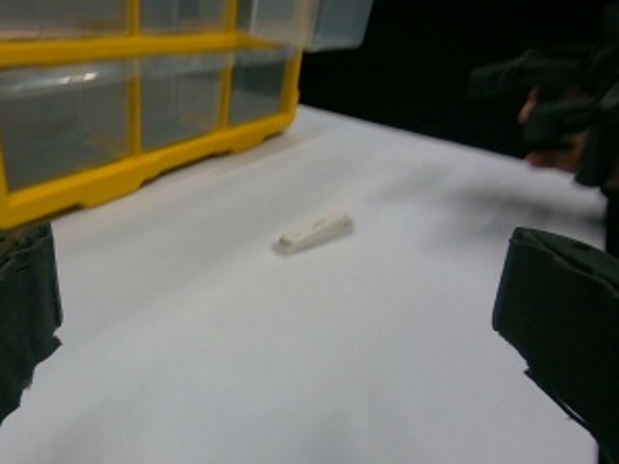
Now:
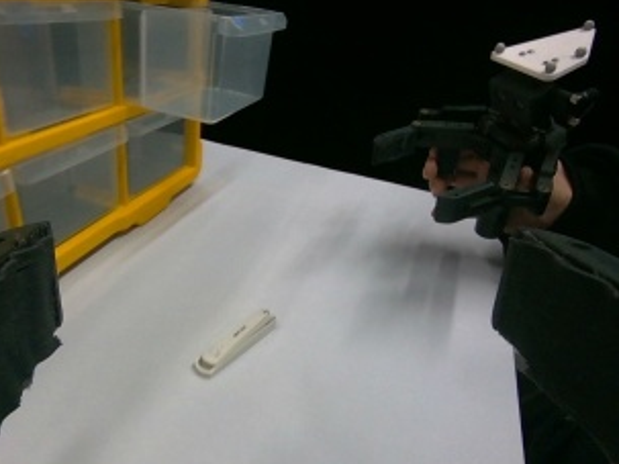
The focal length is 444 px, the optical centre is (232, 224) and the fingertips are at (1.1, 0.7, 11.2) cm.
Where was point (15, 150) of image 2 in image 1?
[144, 44]
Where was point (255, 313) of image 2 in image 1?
[336, 214]
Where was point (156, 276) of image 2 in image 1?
[245, 187]
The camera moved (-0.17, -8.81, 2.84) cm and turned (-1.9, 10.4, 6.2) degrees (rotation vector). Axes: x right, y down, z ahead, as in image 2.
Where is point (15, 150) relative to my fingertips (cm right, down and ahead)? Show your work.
Match in image 1: (144, 44)
Lens distortion: small
Corrected for the turn = (144, 44) rotated by (1.9, -10.4, -6.2) degrees = (33, 31)
Shift in y = 31 − 150 = -119 px
Pixels from centre = 31 − 224 = -193 px
Depth = (focal length × move down − pixels from centre × move ahead) ÷ shift = (444 × (-8.81) − (-193) × 2.84) ÷ (-119) = (-3911.64 − (-548.12)) ÷ (-119) = -3363.52 ÷ (-119) = 28.3 cm
Right of the camera = (x − centre x) × depth ÷ focal length = (15 − 232) × 28.3 ÷ 444 = -13.8 cm
Down from the camera = (y − centre y) × depth ÷ focal length = (150 − 224) × 28.3 ÷ 444 = -4.7 cm
From the fingertips = (right, down, depth) − fingertips = (-13.8, -4.7, 28.3) − (1.1, 0.7, 11.2) = (-14.9, -5.4, 17.1) cm
Between the fingers? no
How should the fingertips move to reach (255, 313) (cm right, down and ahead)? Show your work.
Match in image 1: (336, 214)
Lens distortion: small
Corrected for the turn = (336, 214) rotated by (1.9, -10.4, -6.2) degrees = (251, 193)
Shift in y = 193 − 313 = -120 px
Pixels from centre = 193 − 224 = -31 px
Depth = (focal length × move down − pixels from centre × move ahead) ÷ shift = (444 × (-8.81) − (-31) × 2.84) ÷ (-120) = (-3911.64 − (-88.04)) ÷ (-120) = -3823.6 ÷ (-120) = 31.9 cm
Right of the camera = (x − centre x) × depth ÷ focal length = (255 − 232) × 31.9 ÷ 444 = 1.7 cm
Down from the camera = (y − centre y) × depth ÷ focal length = (313 − 224) × 31.9 ÷ 444 = 6.4 cm
From the fingertips = (right, down, depth) − fingertips = (1.7, 6.4, 31.9) − (1.1, 0.7, 11.2) = (0.6, 5.7, 20.7) cm
Between the fingers? no
